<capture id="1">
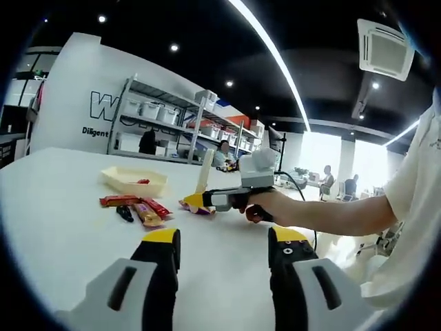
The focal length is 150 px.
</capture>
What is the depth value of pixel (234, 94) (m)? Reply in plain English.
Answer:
3.91 metres or so.
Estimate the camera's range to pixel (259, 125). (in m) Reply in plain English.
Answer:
Estimated at 4.90 metres.
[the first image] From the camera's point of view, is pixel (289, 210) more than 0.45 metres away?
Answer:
No.
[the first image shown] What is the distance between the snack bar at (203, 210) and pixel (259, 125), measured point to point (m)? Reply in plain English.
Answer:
I'd say 5.03 metres.
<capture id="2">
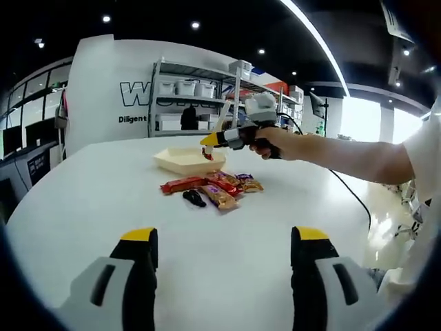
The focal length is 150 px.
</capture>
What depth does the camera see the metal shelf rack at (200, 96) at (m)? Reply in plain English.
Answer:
Around 2.10 metres.
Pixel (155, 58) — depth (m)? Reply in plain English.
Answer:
It's roughly 1.95 metres from the lens.
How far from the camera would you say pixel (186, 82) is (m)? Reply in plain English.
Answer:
1.93 metres from the camera.
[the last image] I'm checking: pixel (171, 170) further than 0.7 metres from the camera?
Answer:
No.
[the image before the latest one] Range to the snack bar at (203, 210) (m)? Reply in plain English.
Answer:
Looks like 0.30 metres.
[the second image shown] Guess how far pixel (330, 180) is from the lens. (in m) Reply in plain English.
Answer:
Maybe 0.37 metres.
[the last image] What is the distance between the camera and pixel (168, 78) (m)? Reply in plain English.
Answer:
The depth is 2.18 metres.
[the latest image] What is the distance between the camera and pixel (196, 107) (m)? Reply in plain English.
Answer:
Estimated at 2.66 metres.
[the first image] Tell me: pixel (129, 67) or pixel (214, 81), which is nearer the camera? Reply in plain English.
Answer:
pixel (129, 67)
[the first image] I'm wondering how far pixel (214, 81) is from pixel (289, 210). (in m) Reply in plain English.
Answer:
My estimate is 3.81 metres.
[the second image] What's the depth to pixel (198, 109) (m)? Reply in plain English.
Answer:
About 2.70 metres from the camera.
